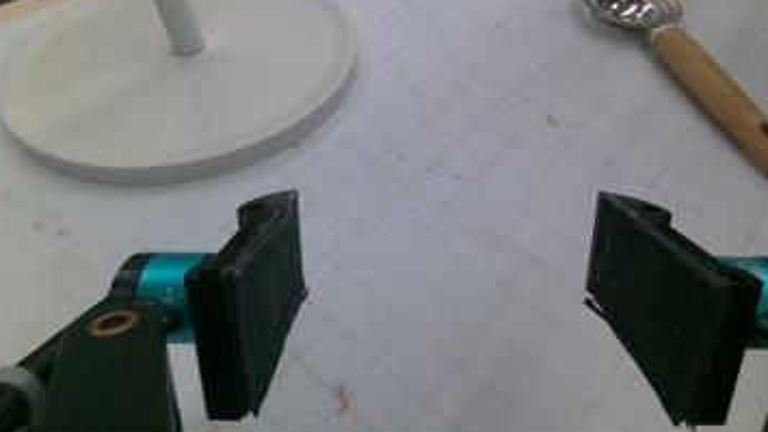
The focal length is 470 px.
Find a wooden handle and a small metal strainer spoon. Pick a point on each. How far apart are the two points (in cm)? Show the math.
Wooden handle: pixel (719, 96), depth ≈ 26.4 cm
Small metal strainer spoon: pixel (628, 1), depth ≈ 34.2 cm
Offset in the image plane ≈ 8.8 cm
Depth offset = 34.2 − 26.4 = 7.8 cm
Distance = √(offset in the image plane² + depth offset²) = √(8.8² + 7.8²) = 11.8 cm
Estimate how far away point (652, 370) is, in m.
0.08
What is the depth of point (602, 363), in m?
0.18
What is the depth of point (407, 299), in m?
0.20
